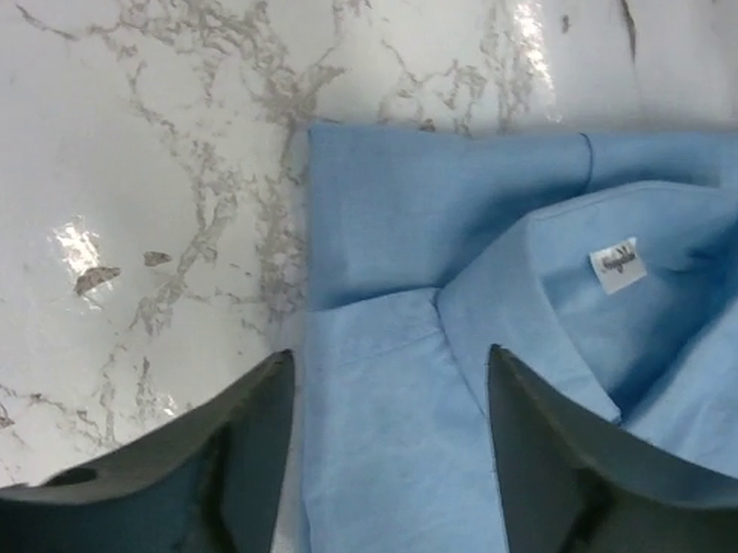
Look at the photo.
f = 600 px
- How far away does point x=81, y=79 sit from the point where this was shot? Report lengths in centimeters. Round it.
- 20 centimeters
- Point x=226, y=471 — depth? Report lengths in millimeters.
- 91 millimeters
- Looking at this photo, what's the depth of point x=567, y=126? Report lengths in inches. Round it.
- 10 inches
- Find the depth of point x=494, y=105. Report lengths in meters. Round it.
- 0.25 meters
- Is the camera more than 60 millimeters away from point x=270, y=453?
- yep
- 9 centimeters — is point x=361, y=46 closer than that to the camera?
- nope
